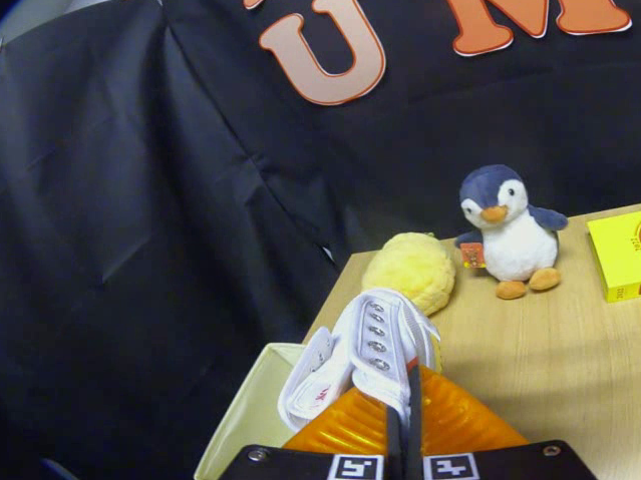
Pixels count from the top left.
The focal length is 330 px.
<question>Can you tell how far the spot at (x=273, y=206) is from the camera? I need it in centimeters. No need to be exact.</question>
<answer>101 centimeters</answer>
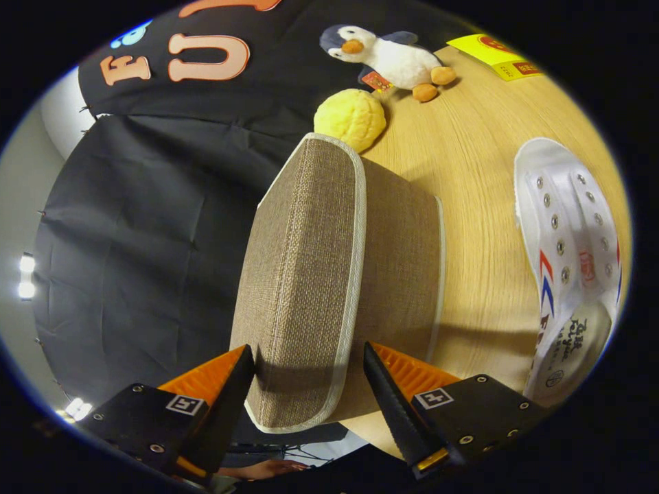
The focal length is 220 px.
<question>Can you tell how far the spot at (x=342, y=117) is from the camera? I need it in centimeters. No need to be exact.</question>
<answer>33 centimeters</answer>
